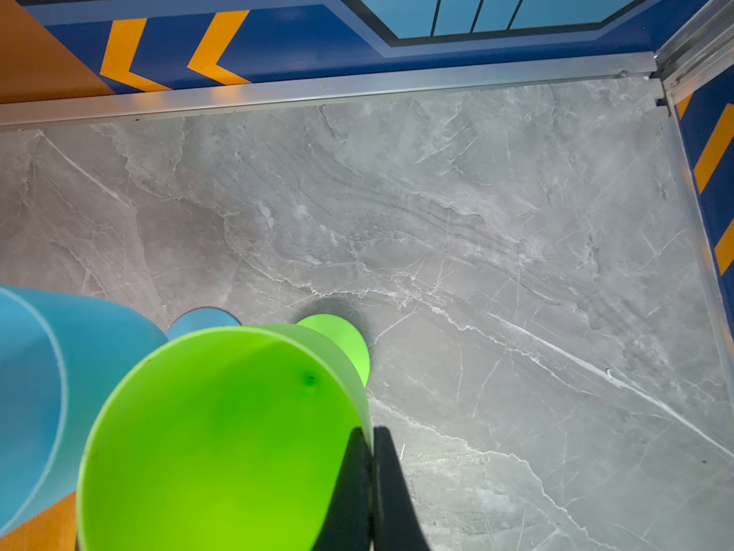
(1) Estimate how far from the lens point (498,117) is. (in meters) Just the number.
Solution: 0.288
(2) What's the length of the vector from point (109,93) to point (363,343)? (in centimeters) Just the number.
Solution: 35.1
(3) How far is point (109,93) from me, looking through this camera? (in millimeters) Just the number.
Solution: 315
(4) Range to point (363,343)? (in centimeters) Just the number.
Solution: 26.0
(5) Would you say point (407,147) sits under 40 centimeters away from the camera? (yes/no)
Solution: yes
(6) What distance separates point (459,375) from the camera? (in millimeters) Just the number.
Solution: 259
